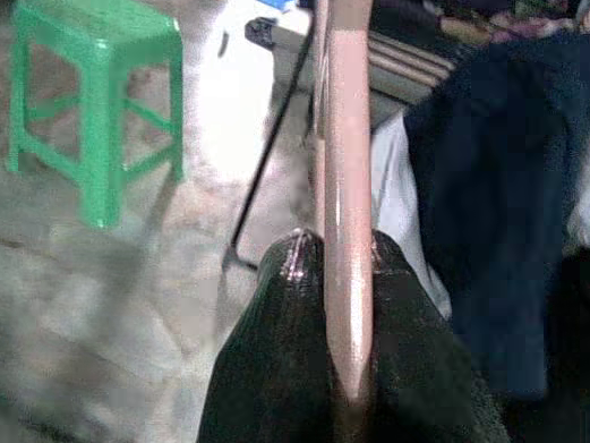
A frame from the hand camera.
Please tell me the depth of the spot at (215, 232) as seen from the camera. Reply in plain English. That's 112.5 cm.
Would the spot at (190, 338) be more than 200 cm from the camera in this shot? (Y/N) N
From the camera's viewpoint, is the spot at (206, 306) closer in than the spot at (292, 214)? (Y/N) Y
